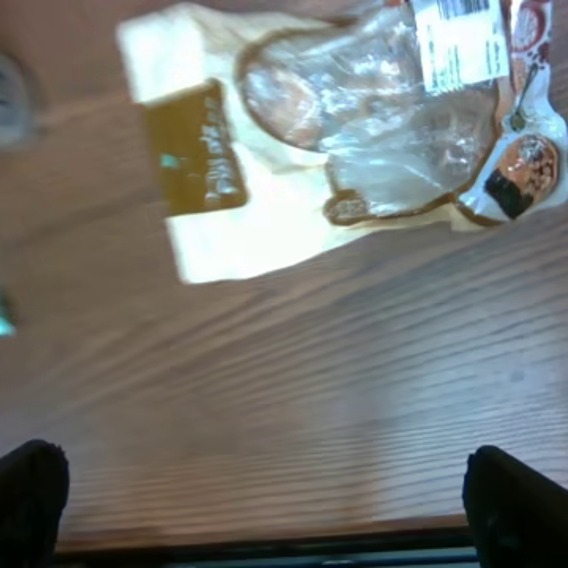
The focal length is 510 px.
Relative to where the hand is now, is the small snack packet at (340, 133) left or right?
right
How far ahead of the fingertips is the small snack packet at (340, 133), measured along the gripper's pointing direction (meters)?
approximately 0.212 meters
